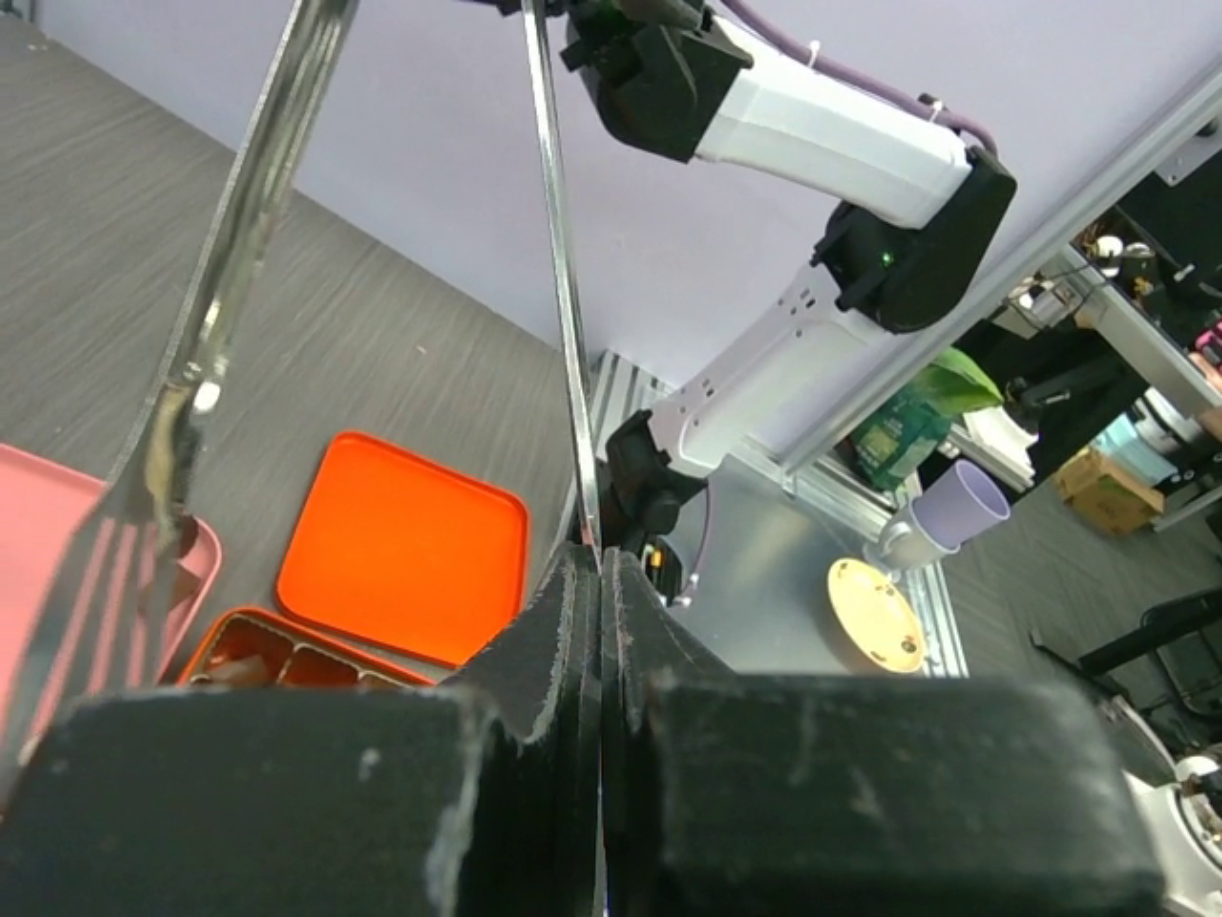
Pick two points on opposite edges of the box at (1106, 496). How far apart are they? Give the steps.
Actual size ≈ 32.1 cm
Edges: (1090, 521), (1124, 470)
Size in pixels = √((1124 - 1090)² + (521 - 470)²) = 61 px
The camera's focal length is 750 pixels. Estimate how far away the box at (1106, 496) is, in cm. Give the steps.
Distance = focal length × actual size / size in pixels = 750 × 32.1 / 61 = 394.7 cm
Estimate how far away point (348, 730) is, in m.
0.033
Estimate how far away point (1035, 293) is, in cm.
102.0
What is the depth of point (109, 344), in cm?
57.2
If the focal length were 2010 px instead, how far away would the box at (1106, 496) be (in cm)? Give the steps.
Distance = focal length × actual size / size in pixels = 2010 × 32.1 / 61 = 1057.7 cm
